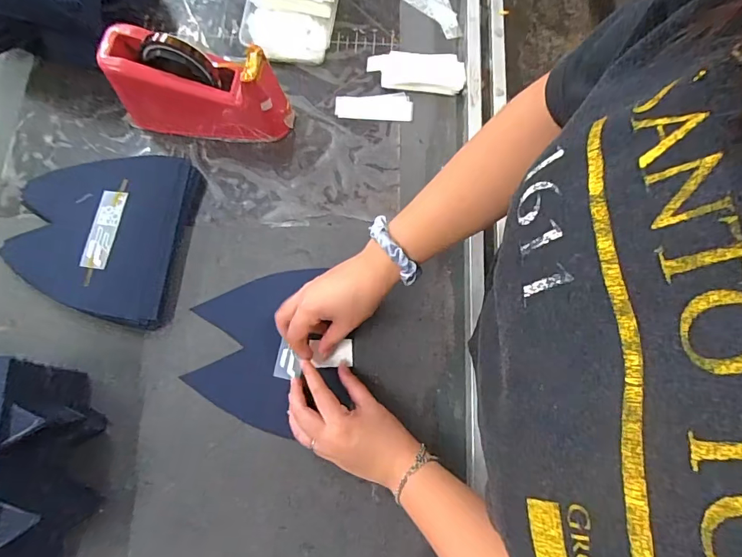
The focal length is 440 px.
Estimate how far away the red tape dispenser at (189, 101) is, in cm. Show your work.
Endpoints: (100, 69), (289, 102)
Actual size ≈ 23.2 cm
Size in pixels = √((289 − 100)² + (102 − 69)²) = 192 px
Depth = focal length × actual size ÷ size in pixels = 440 × 23.2 ÷ 192 = 53.2 cm
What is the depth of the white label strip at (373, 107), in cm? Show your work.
Endpoints: (334, 104), (413, 107)
Actual size ≈ 10.5 cm
Size in pixels = √((413 − 334)² + (107 − 104)²) = 79 px
Depth = focal length × actual size ÷ size in pixels = 440 × 10.5 ÷ 79 = 58.5 cm
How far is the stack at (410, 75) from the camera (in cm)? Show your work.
Endpoints: (366, 70), (466, 75)
Actual size ≈ 13.6 cm
Size in pixels = √((466 − 366)² + (75 − 70)²) = 100 px
Depth = focal length × actual size ÷ size in pixels = 440 × 13.6 ÷ 100 = 59.8 cm
